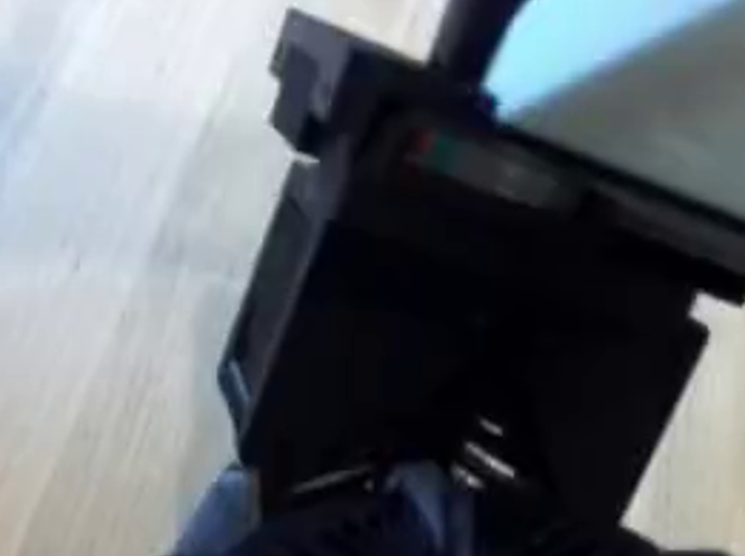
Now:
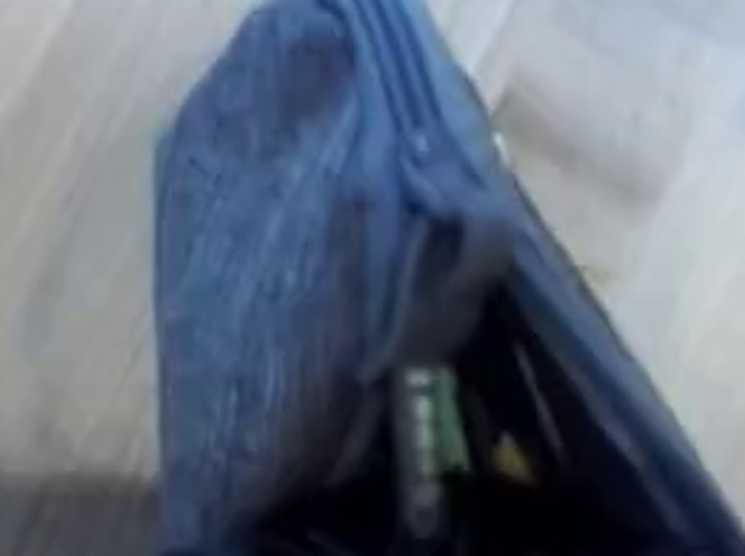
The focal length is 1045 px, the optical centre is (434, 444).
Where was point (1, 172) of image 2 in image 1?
out of view
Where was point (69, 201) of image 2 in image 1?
out of view
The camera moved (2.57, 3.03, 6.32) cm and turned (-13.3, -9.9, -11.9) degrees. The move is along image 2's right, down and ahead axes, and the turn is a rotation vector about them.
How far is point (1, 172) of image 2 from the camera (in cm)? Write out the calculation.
In image 1: out of view, so can't triangulate
Depth by eye ≈ 22.7 cm
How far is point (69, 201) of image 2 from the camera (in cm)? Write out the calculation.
In image 1: out of view, so can't triangulate
Depth by eye ≈ 22.9 cm
